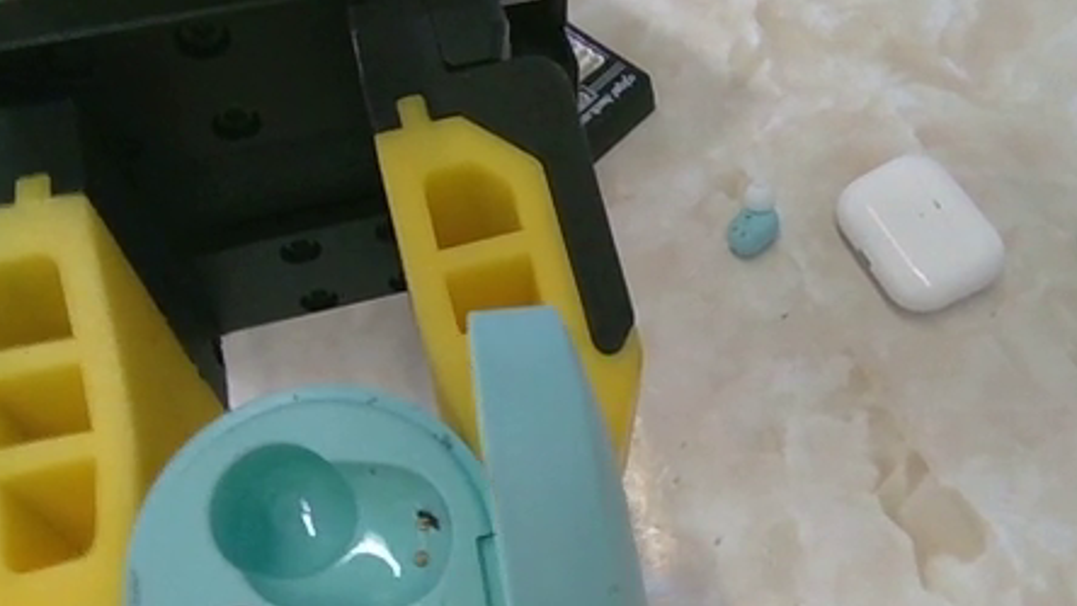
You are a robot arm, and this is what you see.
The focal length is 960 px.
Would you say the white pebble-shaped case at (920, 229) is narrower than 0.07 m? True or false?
True
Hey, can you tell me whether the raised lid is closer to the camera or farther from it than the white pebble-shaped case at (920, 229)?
Closer
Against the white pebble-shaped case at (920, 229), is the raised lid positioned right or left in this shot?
Left
